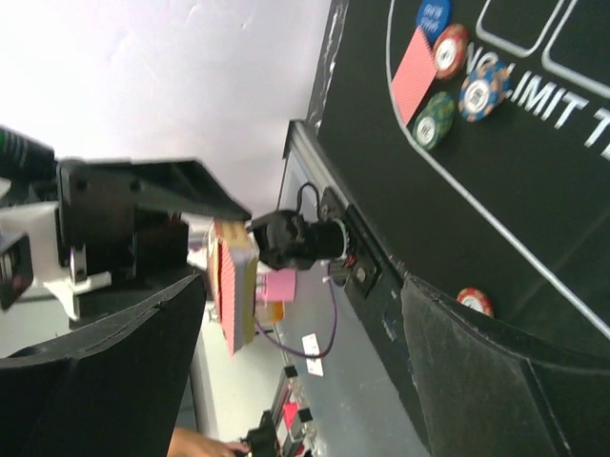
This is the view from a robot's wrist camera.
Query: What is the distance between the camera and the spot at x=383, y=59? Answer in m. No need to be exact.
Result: 0.47 meters
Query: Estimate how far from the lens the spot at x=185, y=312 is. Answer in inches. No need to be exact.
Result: 5 inches
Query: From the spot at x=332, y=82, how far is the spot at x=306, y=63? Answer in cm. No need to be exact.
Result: 13 centimeters
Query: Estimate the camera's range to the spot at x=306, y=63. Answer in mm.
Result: 704 millimeters
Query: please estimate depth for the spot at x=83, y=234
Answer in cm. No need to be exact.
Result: 26 centimeters
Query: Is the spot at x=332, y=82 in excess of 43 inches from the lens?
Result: no
